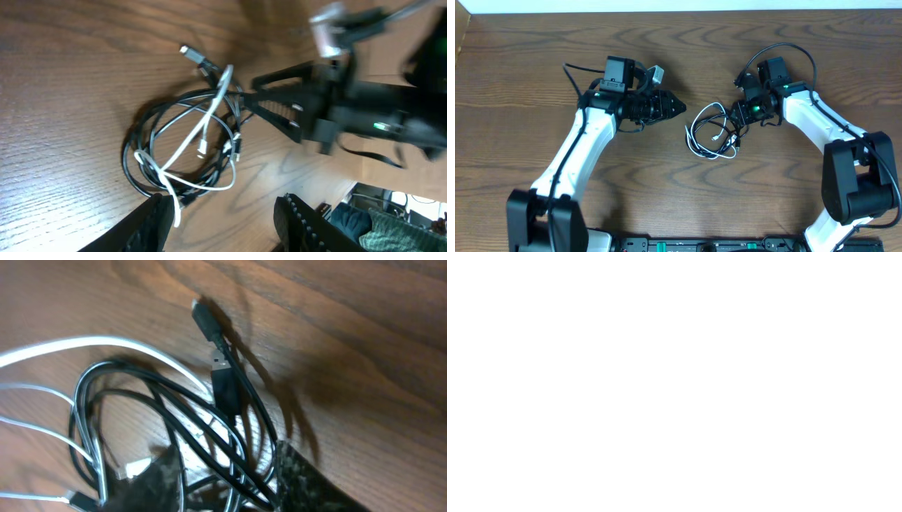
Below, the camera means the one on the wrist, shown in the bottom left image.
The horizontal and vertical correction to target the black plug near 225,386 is 2 mm to the right and 16 mm up.
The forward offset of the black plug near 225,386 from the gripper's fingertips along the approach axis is 47 mm.
